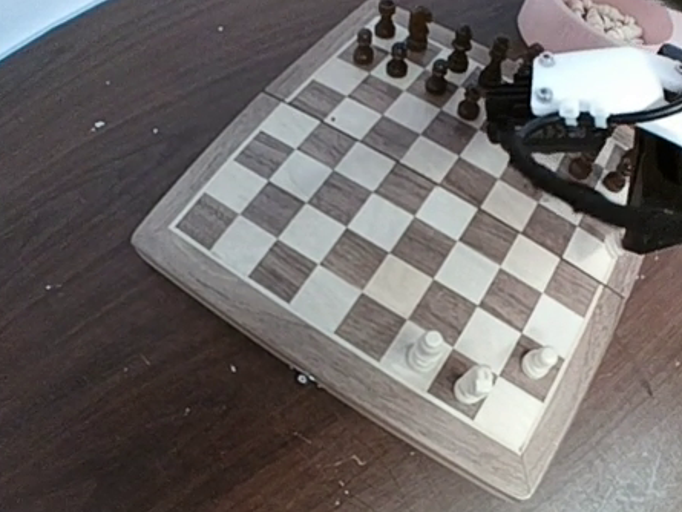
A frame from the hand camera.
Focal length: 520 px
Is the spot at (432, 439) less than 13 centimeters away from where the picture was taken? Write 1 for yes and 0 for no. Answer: 0
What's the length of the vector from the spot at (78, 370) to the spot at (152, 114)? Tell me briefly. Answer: Estimated: 20.7 centimeters.
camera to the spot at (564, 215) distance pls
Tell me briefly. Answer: Roughly 31.8 centimeters.
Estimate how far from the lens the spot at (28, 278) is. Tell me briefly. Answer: Maybe 33.3 centimeters.
